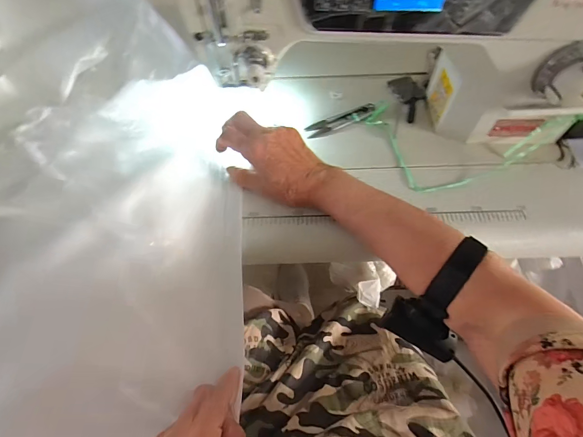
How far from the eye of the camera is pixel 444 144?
1.402ft

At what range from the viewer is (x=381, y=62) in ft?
1.678

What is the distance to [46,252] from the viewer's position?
302 millimetres

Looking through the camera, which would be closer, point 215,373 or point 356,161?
point 215,373

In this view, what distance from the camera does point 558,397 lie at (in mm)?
201

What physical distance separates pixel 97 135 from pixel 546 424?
1.447ft

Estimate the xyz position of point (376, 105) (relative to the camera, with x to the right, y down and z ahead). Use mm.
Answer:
(113, -151, 456)

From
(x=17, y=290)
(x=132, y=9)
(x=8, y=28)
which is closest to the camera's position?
(x=17, y=290)

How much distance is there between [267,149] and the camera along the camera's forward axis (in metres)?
0.355

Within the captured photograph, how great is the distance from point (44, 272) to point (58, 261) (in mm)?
14

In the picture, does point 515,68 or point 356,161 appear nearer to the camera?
point 515,68

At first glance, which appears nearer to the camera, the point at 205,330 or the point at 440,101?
the point at 205,330

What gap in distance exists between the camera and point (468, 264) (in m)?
0.280

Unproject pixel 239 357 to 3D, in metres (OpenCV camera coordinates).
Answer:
(-0.050, 0.134, 0.323)

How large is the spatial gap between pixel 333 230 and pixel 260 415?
0.780ft

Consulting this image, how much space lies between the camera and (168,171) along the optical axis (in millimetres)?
363

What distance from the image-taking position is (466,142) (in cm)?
42.6

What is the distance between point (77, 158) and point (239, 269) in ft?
0.642

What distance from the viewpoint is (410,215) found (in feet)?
1.031

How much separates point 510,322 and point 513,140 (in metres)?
0.251

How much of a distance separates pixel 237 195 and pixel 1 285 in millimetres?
228

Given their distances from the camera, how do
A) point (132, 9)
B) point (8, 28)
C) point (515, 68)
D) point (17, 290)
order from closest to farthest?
point (17, 290) < point (515, 68) < point (132, 9) < point (8, 28)

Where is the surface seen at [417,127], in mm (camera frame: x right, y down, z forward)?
(162, -117, 438)
